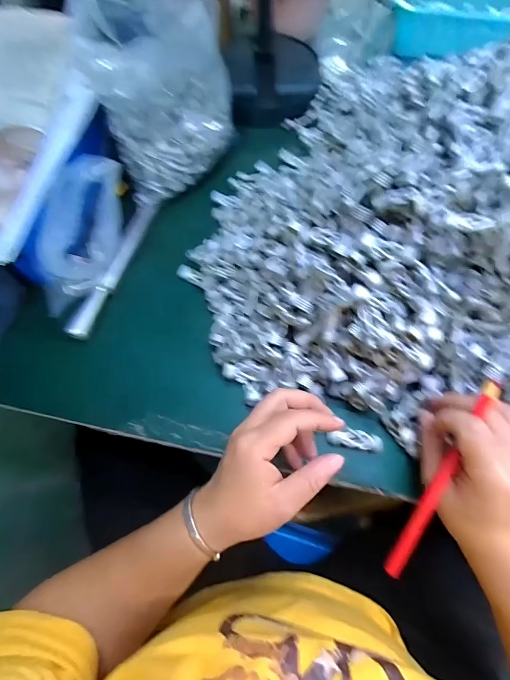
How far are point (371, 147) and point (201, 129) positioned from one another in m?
0.18

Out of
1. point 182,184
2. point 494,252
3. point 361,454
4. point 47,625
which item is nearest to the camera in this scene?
point 47,625

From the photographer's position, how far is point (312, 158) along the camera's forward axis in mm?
442

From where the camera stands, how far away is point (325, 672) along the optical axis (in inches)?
7.88

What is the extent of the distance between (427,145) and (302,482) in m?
0.28

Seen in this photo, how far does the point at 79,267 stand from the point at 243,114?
12.64 inches

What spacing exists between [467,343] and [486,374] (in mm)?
32

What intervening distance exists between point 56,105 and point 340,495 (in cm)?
60.4

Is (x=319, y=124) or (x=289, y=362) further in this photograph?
(x=319, y=124)

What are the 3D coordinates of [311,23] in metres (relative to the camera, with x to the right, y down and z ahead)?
(0.083, -0.463, 0.492)

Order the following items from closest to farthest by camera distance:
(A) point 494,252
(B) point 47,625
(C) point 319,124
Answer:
(B) point 47,625 < (A) point 494,252 < (C) point 319,124

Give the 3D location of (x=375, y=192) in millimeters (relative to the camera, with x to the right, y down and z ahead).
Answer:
(102, -125, 284)

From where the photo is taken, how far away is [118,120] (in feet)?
1.19

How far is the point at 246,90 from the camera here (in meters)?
0.46

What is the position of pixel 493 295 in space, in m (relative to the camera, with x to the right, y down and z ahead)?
(0.202, -0.038, 0.284)

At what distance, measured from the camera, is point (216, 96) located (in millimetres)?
370

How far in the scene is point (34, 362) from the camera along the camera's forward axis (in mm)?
373

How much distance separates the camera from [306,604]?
11.57 inches

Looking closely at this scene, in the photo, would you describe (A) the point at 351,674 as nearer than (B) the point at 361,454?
Yes

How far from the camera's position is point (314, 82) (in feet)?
1.54

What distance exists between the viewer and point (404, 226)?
274 mm

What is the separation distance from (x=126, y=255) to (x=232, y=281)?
4.91 inches

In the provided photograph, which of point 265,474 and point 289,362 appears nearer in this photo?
point 265,474
